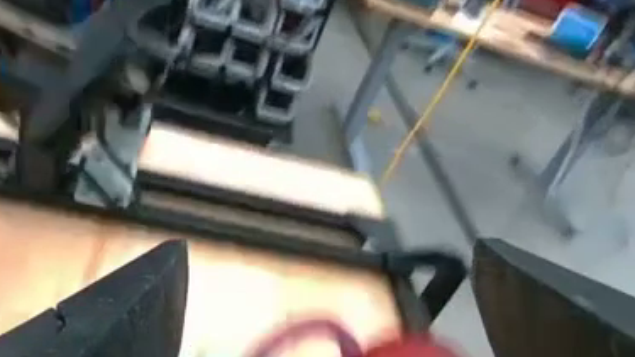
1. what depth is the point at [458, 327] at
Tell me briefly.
Roughly 1.93 metres.
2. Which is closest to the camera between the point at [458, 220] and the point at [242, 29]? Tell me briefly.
The point at [242, 29].
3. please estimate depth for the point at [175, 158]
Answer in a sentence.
The camera is 0.62 metres from the point at [175, 158].
